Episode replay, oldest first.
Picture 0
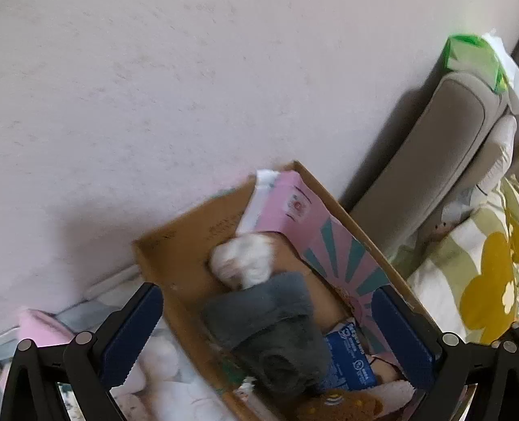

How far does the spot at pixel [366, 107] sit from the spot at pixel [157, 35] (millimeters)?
264 mm
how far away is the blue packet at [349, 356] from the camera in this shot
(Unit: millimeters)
210 mm
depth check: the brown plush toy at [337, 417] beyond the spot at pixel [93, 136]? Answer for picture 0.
yes
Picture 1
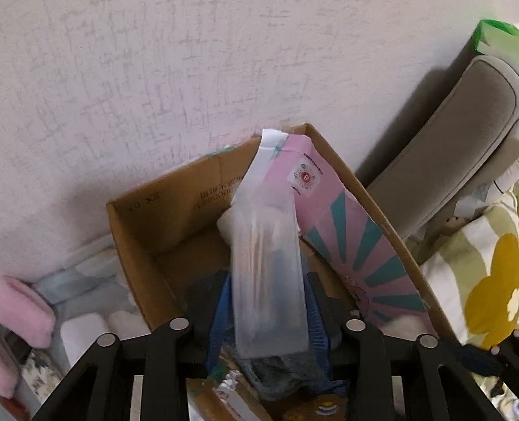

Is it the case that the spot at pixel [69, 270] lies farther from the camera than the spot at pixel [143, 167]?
yes
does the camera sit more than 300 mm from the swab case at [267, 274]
no
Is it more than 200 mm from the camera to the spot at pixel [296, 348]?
no
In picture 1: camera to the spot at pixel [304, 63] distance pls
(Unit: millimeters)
163 mm
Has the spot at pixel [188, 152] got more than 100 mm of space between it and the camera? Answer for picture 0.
yes
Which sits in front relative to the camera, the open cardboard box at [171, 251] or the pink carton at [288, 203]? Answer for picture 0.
the open cardboard box
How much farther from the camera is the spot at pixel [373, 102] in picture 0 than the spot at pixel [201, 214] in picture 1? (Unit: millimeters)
46 mm
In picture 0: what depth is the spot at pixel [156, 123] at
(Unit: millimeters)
145 mm
